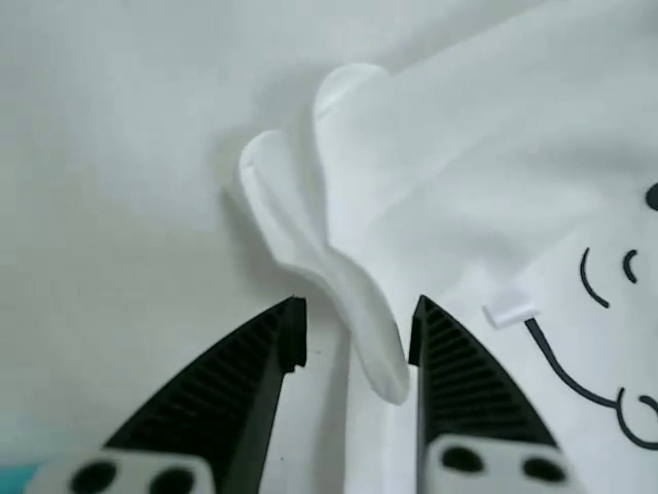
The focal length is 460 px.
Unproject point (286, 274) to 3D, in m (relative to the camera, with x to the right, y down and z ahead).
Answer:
(-0.015, 0.010, 0.167)

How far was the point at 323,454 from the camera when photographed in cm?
17.6

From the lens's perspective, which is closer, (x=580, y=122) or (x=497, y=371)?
(x=497, y=371)

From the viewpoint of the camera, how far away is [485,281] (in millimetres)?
161

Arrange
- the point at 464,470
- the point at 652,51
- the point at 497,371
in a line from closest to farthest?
the point at 464,470 → the point at 497,371 → the point at 652,51

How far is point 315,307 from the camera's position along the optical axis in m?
0.17

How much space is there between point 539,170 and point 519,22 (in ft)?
0.15

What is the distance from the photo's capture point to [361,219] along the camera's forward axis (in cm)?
15.6

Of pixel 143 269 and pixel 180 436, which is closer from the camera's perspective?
pixel 180 436

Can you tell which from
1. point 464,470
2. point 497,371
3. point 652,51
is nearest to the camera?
point 464,470

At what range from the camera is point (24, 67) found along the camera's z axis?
0.542 ft

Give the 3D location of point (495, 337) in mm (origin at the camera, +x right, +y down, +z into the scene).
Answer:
(58, 31, 162)

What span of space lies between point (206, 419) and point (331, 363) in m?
0.09

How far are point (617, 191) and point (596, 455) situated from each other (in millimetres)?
93

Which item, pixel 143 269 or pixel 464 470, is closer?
pixel 464 470

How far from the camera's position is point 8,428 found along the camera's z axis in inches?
7.41

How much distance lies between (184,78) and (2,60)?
68mm

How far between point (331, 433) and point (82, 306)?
4.15 inches

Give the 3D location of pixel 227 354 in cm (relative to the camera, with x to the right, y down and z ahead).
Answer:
(-2.4, 2.5, 11.0)

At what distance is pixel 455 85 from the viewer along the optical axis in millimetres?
150

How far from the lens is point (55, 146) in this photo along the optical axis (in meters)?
0.17

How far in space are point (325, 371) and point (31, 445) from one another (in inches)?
4.94

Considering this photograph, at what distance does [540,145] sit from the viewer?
149mm
